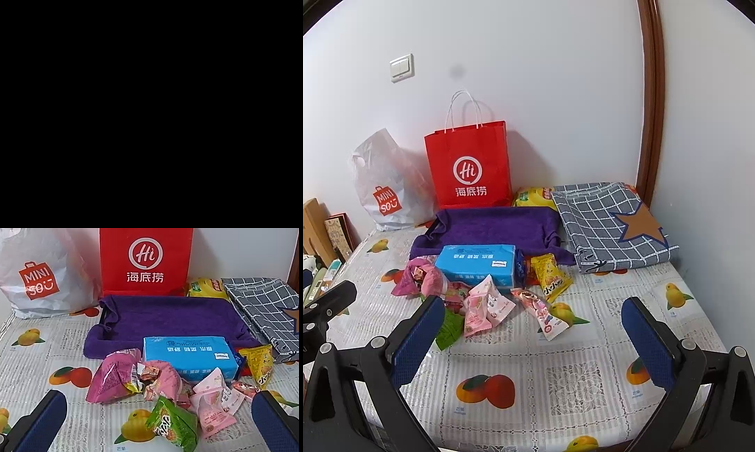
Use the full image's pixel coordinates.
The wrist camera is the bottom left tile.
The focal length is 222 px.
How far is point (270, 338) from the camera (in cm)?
45.5
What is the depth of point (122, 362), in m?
0.336
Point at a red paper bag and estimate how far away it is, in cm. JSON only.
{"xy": [147, 251], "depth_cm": 52.9}
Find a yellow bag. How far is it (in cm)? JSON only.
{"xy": [205, 287], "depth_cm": 64.9}
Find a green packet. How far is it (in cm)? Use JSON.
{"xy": [174, 424], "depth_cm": 26.5}
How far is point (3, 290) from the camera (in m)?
0.481
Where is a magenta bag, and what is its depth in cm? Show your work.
Pixel: (112, 379)
Endpoints: (107, 355), (119, 398)
Apparent size = √((119 − 107)² + (398 − 355)²) = 45 px
Actual size ≈ 6.9 cm
Distance from the camera = focal length × actual size / apparent size = 222 × 6.9 / 45 = 34.0 cm
